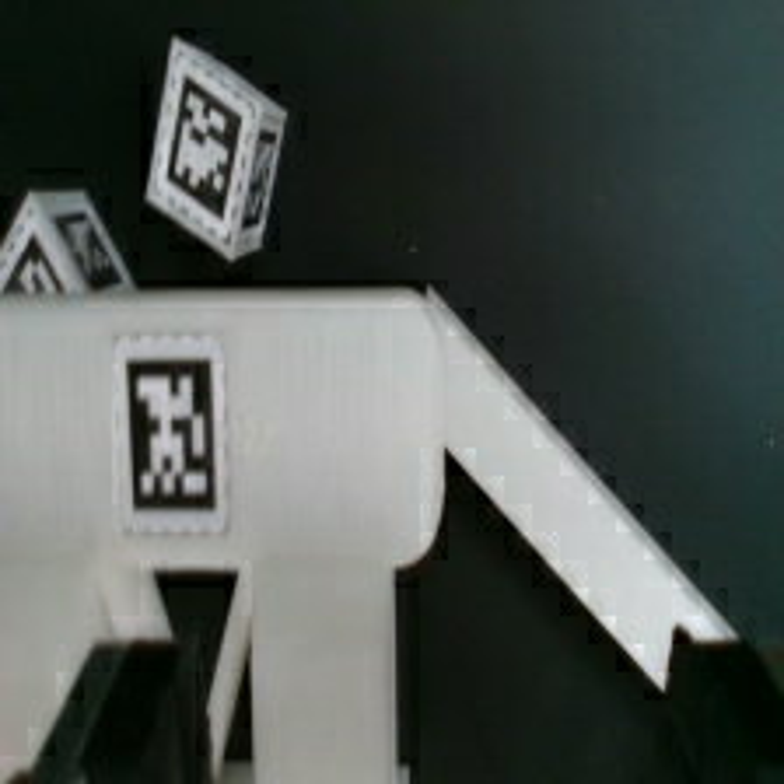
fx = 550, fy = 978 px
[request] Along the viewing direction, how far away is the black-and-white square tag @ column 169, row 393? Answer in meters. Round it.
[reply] 0.12 meters
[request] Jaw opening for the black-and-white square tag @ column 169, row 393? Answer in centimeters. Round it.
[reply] 2 centimeters
